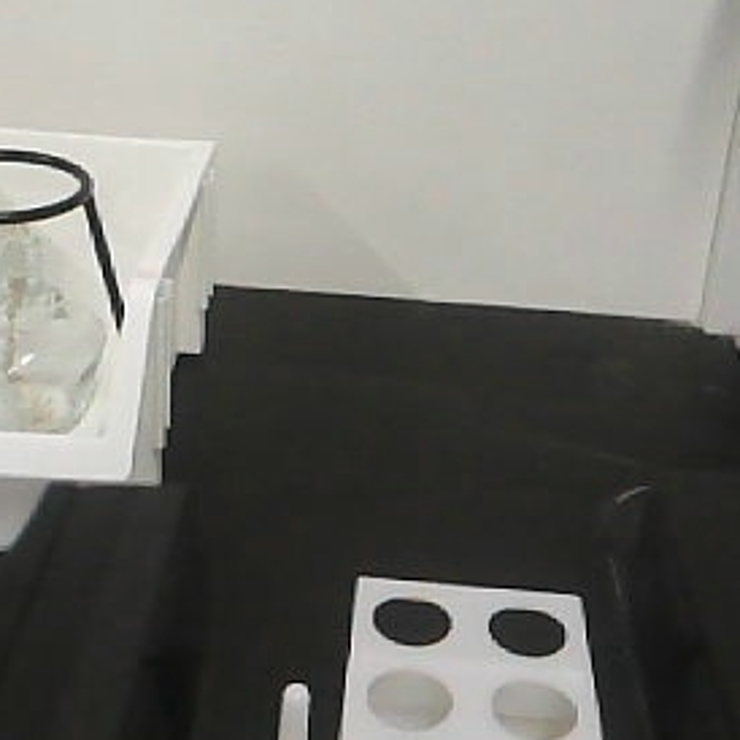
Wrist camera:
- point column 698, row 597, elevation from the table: 11.7 inches
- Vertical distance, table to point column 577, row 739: 3.8 inches
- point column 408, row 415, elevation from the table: 0.0 inches
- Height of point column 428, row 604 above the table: 3.7 inches
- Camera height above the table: 14.0 inches
